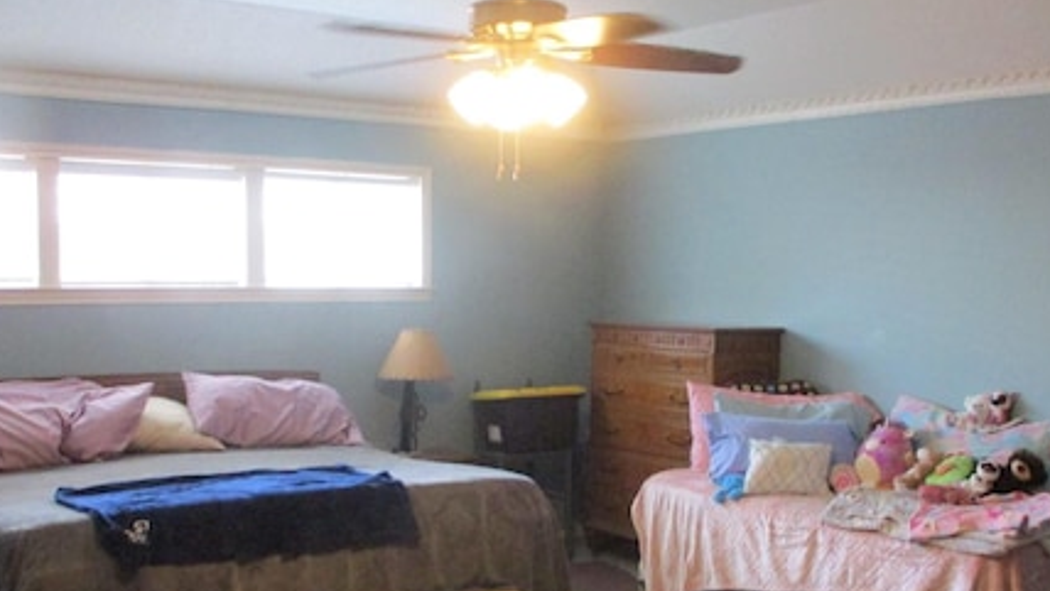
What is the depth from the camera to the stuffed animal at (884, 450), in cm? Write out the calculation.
Edge pixels: (884, 421), (884, 488)
Actual size across the view ≈ 27.4 cm
Size in pixels = 488 - 421 = 67 px
Focal length ≈ 1220 px
Depth = focal length × actual size / size in pixels = 1220 × 27.4 / 67 = 498.9 cm
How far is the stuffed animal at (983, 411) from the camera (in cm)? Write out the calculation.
Edge pixels: (956, 413), (1015, 412)
Actual size across the view ≈ 23.8 cm
Size in pixels = √((1015 - 956)² + (413 - 412)²) = 59 px
Depth = focal length × actual size / size in pixels = 1220 × 23.8 / 59 = 492.1 cm
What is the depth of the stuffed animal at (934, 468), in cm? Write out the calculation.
Edge pixels: (899, 475), (971, 475)
Actual size across the view ≈ 28.5 cm
Size in pixels = 971 - 899 = 72 px
Depth = focal length × actual size / size in pixels = 1220 × 28.5 / 72 = 482.9 cm
